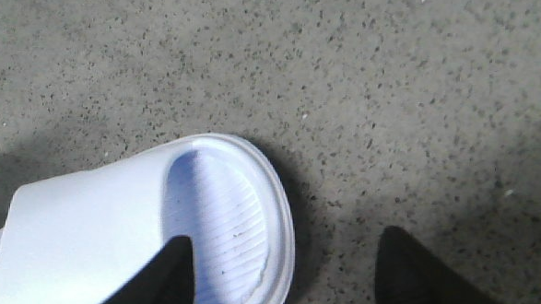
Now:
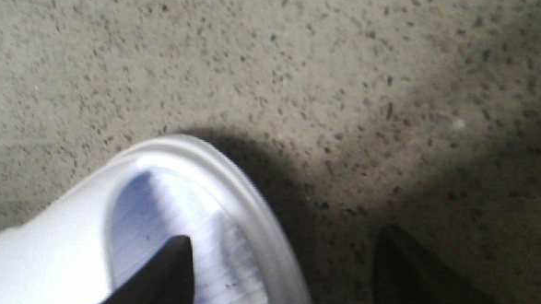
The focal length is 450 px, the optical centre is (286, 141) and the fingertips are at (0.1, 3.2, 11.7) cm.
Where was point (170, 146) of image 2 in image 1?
[219, 137]
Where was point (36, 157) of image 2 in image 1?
[92, 138]
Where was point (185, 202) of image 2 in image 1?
[218, 177]
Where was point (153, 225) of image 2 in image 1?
[189, 190]
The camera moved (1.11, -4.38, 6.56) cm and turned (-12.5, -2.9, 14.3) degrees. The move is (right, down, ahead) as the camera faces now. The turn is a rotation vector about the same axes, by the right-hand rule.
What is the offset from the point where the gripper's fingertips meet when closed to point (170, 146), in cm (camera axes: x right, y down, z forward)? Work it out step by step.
Match in image 1: (219, 137)
Lens distortion: small
With the camera's turn undone = (219, 137) rotated by (12.5, 2.9, -14.3) degrees = (230, 53)
Disparity in y = 53 - 146 = -93 px
Pixels from centre = 53 - 141 = -88 px
Depth = (focal length · move down - pixels from centre · move ahead) / disparity = (450 · (-4.38) - (-88) · 6.56) / (-93) = (-1971 - (-577.28)) / (-93) = -1393.72 / (-93) = 15.0 cm
Right of the camera = (x - centre x) · depth / focal length = (170 - 286) · 15.0 / 450 = -3.9 cm
Down from the camera = (y - centre y) · depth / focal length = (146 - 141) · 15.0 / 450 = 0.2 cm
Offset = (right, down, depth) - fingertips = (-3.9, 0.2, 15.0) - (0.1, 3.2, 11.7) = (-4.0, -3.0, 3.3) cm
Would the fingertips close on that exact spot? no
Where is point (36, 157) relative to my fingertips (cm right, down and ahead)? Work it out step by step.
Match in image 1: (92, 138)
Lens distortion: small
With the camera's turn undone = (92, 138) rotated by (12.5, 2.9, -14.3) degrees = (109, 86)
Disparity in x = 109 - 36 = 73 px
Pixels from centre = 109 - 286 = -177 px
Depth = (focal length · move right - pixels from centre · move ahead) / disparity = (450 · 1.11 - (-177) · 6.56) / 73 = (499.5 - (-1161.12)) / 73 = 1660.62 / 73 = 22.7 cm
Right of the camera = (x - centre x) · depth / focal length = (36 - 286) · 22.7 / 450 = -12.6 cm
Down from the camera = (y - centre y) · depth / focal length = (157 - 141) · 22.7 / 450 = 0.8 cm
Offset = (right, down, depth) - fingertips = (-12.6, 0.8, 22.7) - (0.1, 3.2, 11.7) = (-12.7, -2.4, 11.0) cm
Would the fingertips close on that exact spot? no
